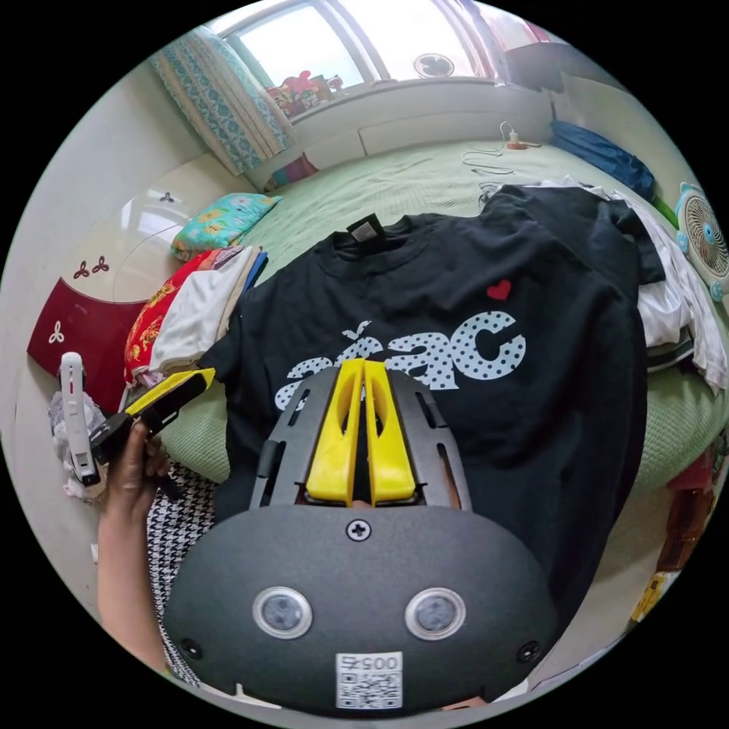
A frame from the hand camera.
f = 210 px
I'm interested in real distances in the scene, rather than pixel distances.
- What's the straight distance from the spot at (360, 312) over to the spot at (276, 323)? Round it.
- 14 cm
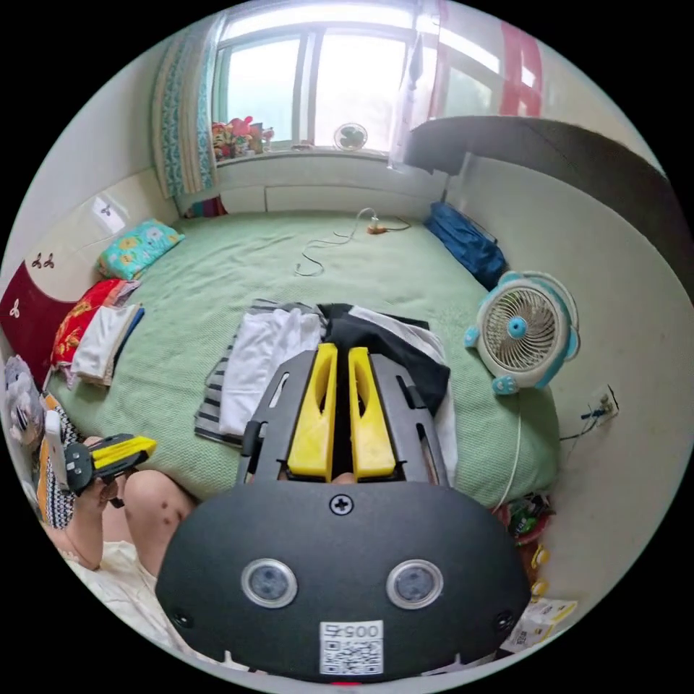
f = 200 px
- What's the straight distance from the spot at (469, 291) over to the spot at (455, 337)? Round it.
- 32 cm
